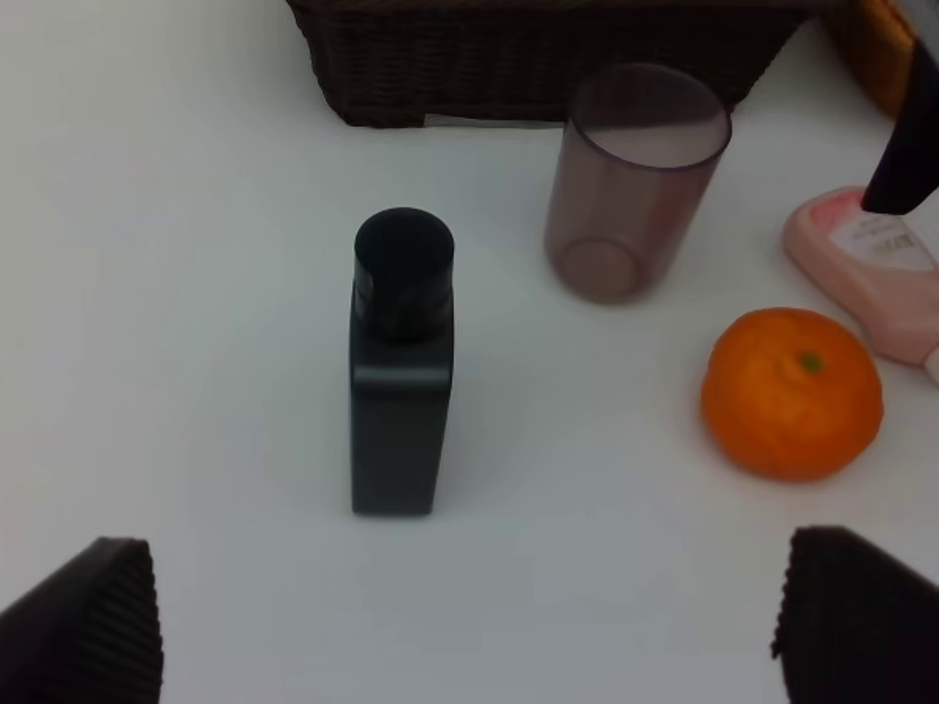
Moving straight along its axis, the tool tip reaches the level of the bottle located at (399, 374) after 6.5 in.
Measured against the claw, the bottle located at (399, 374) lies left.
